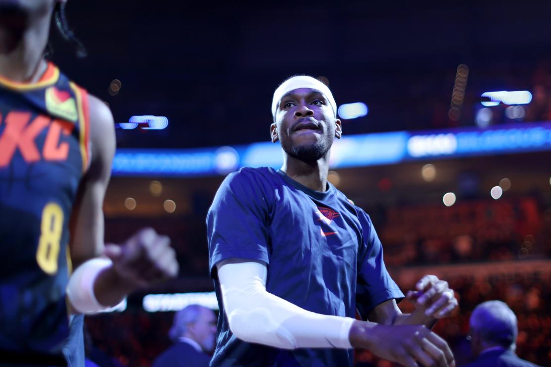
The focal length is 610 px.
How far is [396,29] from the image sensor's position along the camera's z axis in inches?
921

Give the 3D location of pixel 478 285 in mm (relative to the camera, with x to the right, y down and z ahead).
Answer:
(5085, 2561, 15211)

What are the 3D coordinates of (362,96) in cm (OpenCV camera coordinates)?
(304, -306, 2133)

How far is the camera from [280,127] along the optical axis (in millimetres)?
2819

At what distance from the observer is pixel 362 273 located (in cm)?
272

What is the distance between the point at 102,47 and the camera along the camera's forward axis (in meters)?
22.6

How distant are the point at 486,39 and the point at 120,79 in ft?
44.3

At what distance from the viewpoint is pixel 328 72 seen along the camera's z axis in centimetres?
2211

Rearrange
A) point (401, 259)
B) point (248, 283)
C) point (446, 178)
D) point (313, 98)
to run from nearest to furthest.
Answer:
point (248, 283), point (313, 98), point (401, 259), point (446, 178)

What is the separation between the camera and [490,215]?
771 inches

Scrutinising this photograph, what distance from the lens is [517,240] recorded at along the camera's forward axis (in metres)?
17.6

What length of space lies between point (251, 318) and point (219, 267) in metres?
0.27

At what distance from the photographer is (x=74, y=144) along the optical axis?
1.54 meters

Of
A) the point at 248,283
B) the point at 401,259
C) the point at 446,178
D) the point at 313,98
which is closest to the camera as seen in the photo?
the point at 248,283

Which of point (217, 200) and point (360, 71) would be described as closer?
point (217, 200)

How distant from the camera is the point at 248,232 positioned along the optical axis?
2.29m

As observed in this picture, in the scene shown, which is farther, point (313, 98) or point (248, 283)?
point (313, 98)

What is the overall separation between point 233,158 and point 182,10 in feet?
22.9

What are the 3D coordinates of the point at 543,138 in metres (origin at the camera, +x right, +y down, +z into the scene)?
(7.86, -1.31, 17.80)

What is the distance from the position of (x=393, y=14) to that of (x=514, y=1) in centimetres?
445

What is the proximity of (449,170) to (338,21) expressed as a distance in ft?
25.2

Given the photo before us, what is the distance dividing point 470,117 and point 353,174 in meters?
4.34

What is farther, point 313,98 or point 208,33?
point 208,33
